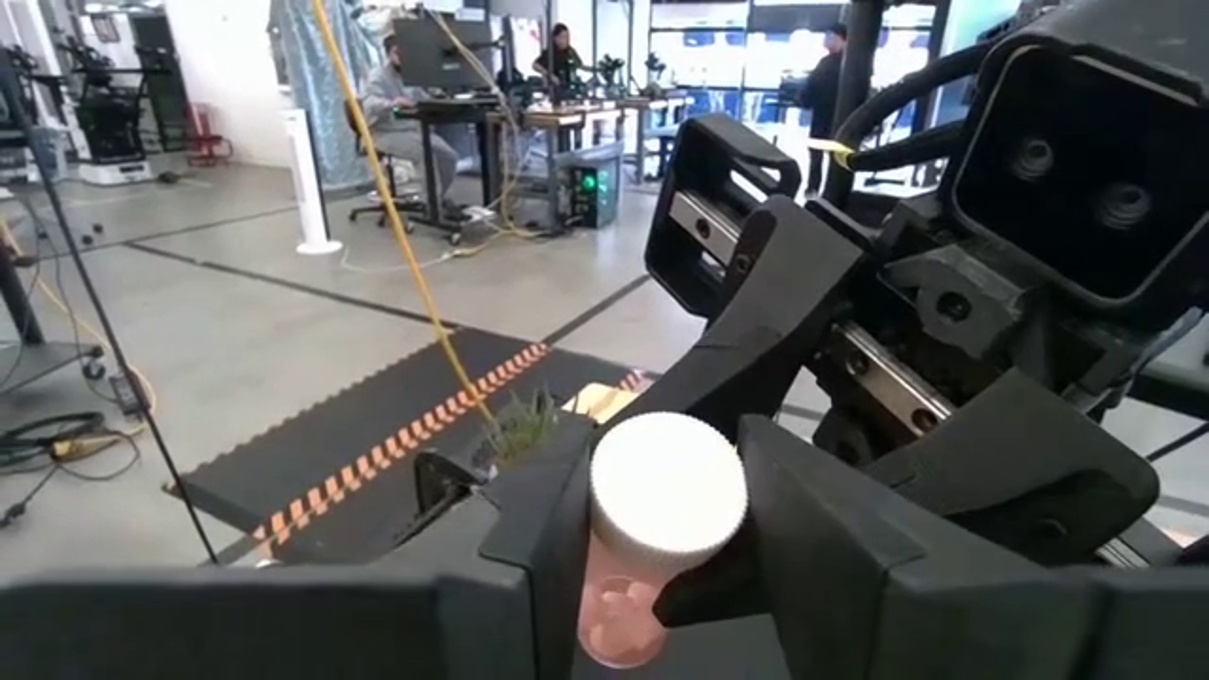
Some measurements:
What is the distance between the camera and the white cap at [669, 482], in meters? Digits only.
0.094

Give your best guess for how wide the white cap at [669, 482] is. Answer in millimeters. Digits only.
23

